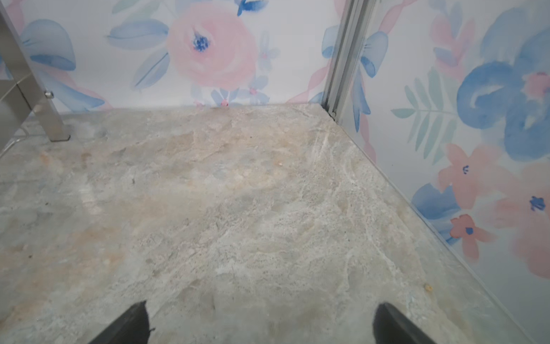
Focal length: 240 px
Order the spot at (19,17) and the spot at (4,262) by distance to the camera: which is closest? -> Pretty sure it's the spot at (4,262).
Estimate how far from the lens the spot at (409,322) is. Roughly is fine. -> Close to 78 mm.
How much more depth does the spot at (159,135) have than the spot at (3,239)? Roughly is fine. -> 138 mm behind.
Please report the distance between the lens and the spot at (165,209). Roughly is fine. -> 241 mm from the camera.
Is the gap between the camera and the spot at (74,201) smaller than 340 mm? -> Yes.
If you measured straight from the spot at (165,209) to the spot at (159,135) with a ruler, what would you get? Roughly is fine. -> ~134 mm
